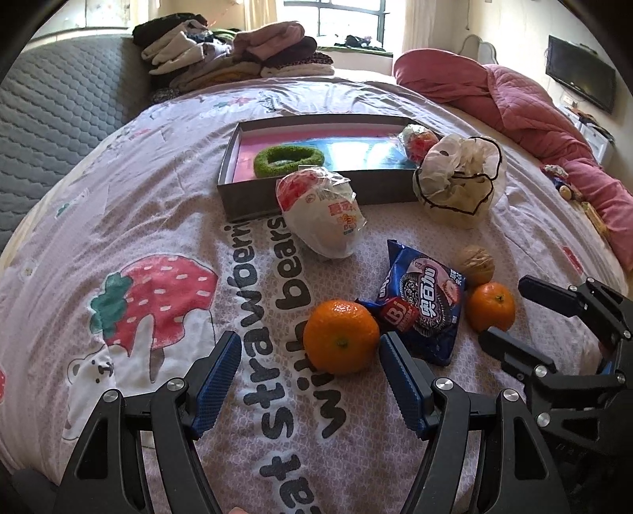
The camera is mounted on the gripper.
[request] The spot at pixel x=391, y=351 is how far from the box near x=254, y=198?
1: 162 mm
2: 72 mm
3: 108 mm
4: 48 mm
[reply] 1
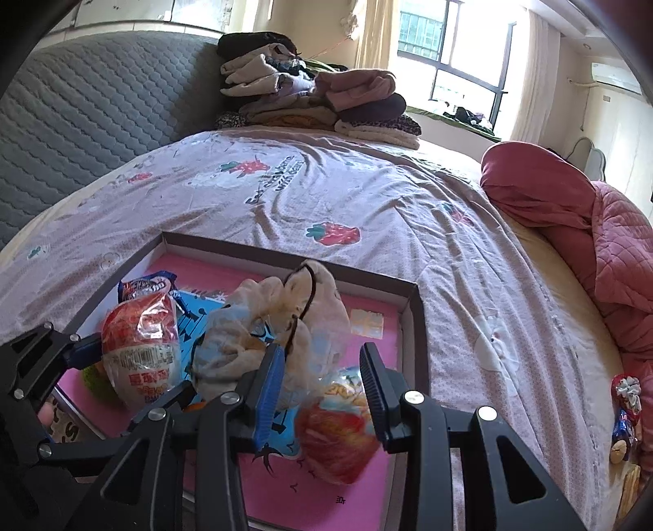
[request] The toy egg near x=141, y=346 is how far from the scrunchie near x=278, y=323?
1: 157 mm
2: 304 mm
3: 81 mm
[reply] 3
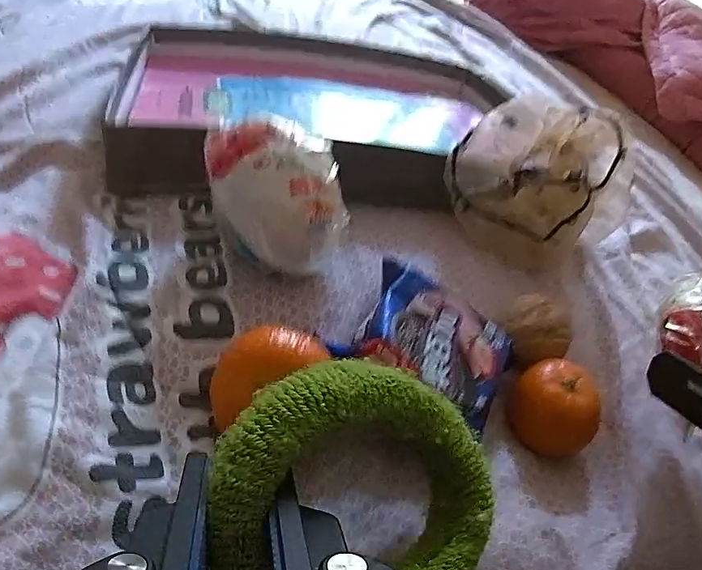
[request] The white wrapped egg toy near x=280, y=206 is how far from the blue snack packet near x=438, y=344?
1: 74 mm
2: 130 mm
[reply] 1
